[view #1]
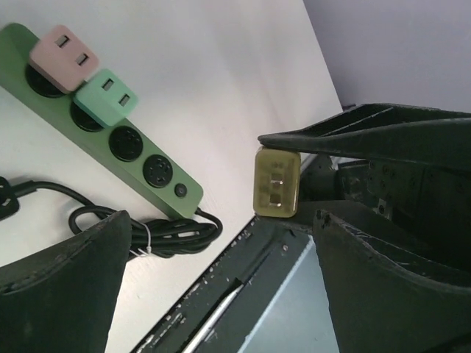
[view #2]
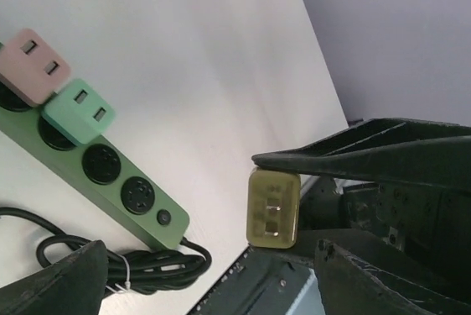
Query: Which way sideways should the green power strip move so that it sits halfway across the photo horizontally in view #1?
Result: right
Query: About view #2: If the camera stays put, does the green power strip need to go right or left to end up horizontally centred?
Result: right
